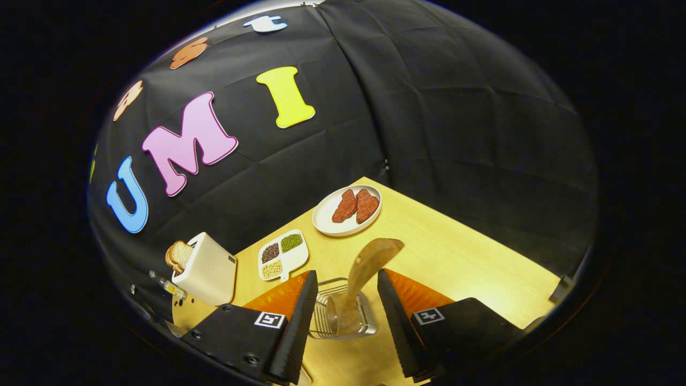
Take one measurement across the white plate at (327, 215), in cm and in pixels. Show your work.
Actual size ~ 20.2 cm
Edges: (315, 227), (380, 194)
Apparent size = sqrt((380 - 315)**2 + (227 - 194)**2) = 73 px
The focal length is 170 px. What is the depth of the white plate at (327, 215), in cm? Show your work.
Distance = focal length * actual size / apparent size = 170 * 20.2 / 73 = 47.0 cm
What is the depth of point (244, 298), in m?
0.32
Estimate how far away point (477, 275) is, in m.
0.19
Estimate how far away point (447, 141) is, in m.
0.58
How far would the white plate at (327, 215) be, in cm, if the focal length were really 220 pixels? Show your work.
Distance = focal length * actual size / apparent size = 220 * 20.2 / 73 = 60.9 cm
